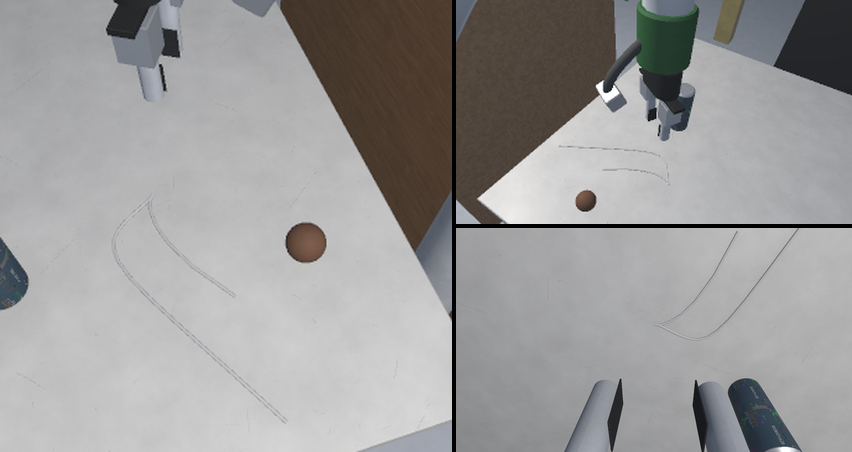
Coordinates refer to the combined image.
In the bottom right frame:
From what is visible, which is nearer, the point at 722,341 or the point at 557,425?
the point at 722,341

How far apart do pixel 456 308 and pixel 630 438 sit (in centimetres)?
36.8

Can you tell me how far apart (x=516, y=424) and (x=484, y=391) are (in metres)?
0.090

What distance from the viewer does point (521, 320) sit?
32.7 cm

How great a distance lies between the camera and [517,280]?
30.0 cm

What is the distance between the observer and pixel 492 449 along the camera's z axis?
464 mm

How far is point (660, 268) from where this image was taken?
0.924 feet

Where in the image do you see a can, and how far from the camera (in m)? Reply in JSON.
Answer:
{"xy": [759, 418], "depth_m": 0.266}

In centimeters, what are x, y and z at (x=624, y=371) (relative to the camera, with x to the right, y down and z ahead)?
(-5.1, 5.2, 35.4)

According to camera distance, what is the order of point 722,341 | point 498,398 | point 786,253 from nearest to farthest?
point 786,253, point 722,341, point 498,398

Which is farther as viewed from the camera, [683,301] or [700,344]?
[700,344]

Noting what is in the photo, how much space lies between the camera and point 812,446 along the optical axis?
40.0 centimetres

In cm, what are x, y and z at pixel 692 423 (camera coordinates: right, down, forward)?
(7.2, 15.5, 39.4)

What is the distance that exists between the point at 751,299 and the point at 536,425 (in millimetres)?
452

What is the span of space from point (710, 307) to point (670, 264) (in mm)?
83

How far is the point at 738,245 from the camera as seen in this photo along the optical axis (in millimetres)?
264

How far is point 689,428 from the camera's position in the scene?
1.313 ft

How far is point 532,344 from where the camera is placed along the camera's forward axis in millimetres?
344
